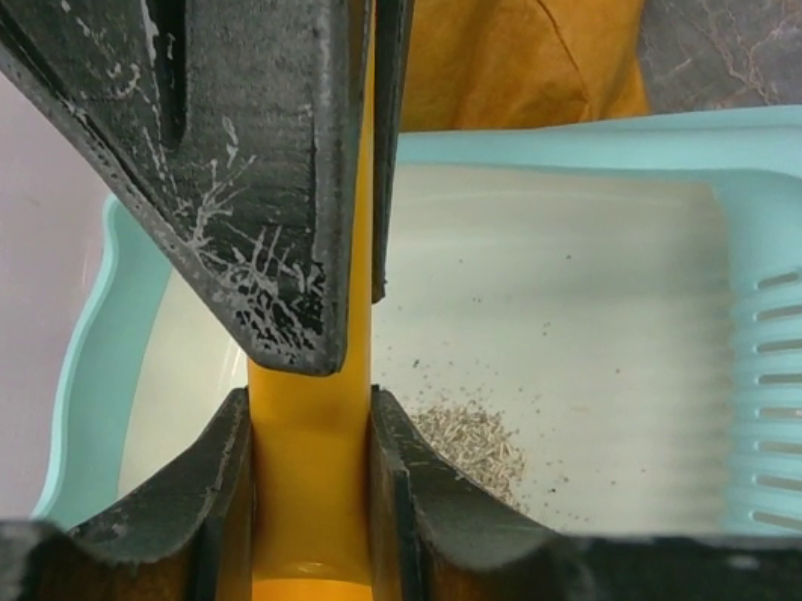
1. What is the current distance between the fingertips and the orange scoop at (311, 479)?
[a] 2 centimeters [b] 3 centimeters
[b] 3 centimeters
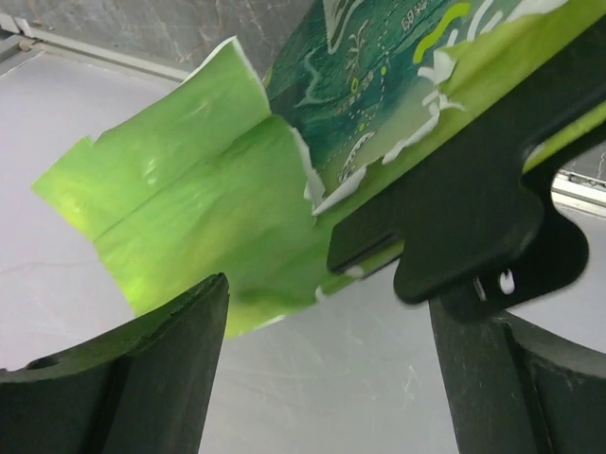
2. What is the current distance between the fingertips and the black clip at (457, 203)?
[a] 7 centimeters [b] 5 centimeters
[a] 7 centimeters
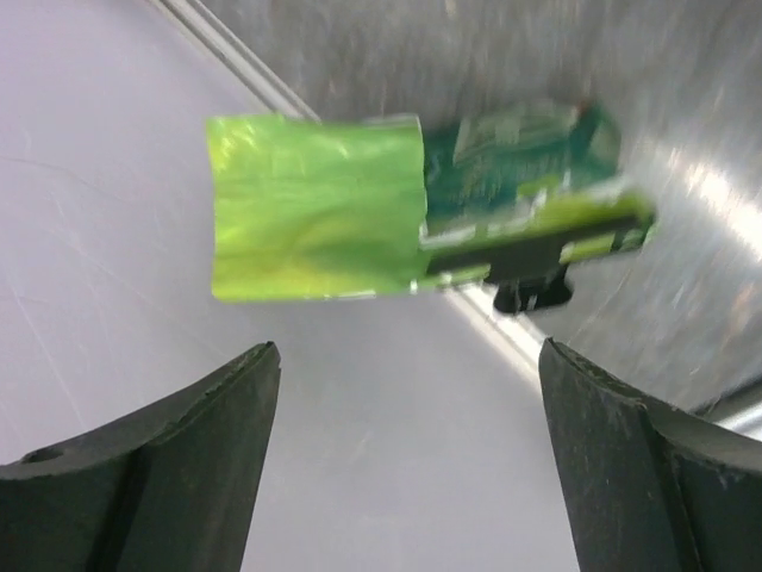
3. What is the current distance between the fingertips and the pouch at (381, 203)?
[a] 16 centimeters [b] 63 centimeters [c] 127 centimeters [d] 32 centimeters
[a] 16 centimeters
